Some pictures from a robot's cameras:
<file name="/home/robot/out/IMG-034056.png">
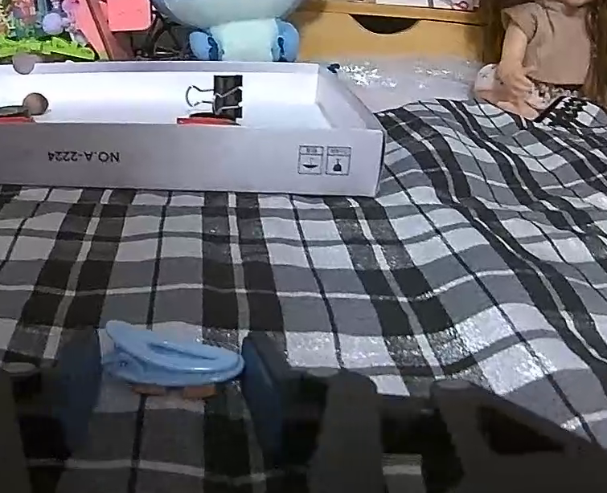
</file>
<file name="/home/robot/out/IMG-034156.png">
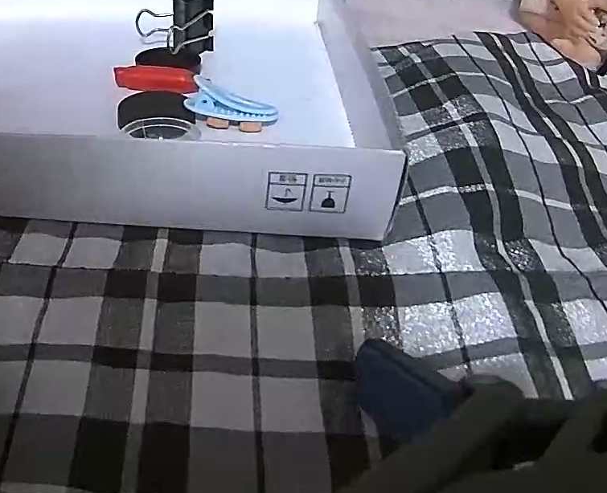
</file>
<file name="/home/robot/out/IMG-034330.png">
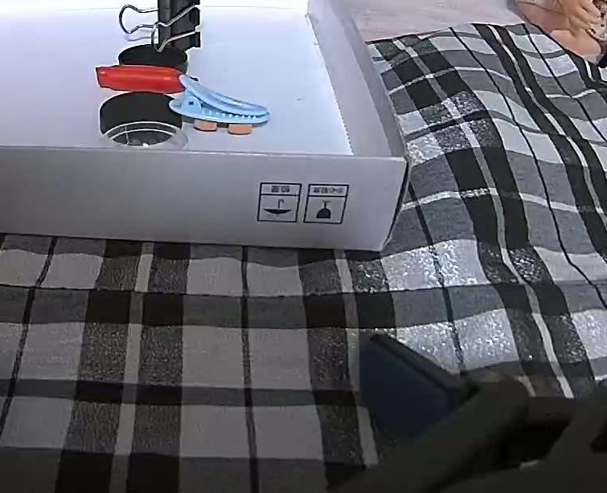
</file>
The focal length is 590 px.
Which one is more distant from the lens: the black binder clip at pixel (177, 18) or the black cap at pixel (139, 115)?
the black binder clip
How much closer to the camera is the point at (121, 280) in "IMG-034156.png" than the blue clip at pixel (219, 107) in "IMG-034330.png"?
5.8 centimeters
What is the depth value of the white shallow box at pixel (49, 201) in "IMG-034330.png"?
about 16.9 centimeters
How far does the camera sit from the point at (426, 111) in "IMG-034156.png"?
about 27.1 centimeters
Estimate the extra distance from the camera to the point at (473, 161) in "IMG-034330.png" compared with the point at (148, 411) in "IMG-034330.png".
about 8.5 centimeters
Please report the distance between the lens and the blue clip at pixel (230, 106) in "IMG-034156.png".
about 24.6 centimeters
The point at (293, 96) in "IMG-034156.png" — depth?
about 28.0 centimeters
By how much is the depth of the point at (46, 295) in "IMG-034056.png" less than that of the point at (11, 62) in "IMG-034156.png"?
8.3 centimeters
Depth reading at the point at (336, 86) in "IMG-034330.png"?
about 27.0 centimeters
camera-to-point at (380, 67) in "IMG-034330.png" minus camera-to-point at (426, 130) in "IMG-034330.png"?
about 6.1 centimeters
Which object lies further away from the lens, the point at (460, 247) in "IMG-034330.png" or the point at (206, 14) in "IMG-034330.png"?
the point at (206, 14) in "IMG-034330.png"
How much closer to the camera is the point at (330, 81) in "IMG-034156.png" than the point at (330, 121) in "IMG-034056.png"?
13.9 centimeters
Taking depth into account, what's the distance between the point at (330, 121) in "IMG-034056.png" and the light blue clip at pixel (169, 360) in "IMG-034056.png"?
about 31.5 centimeters
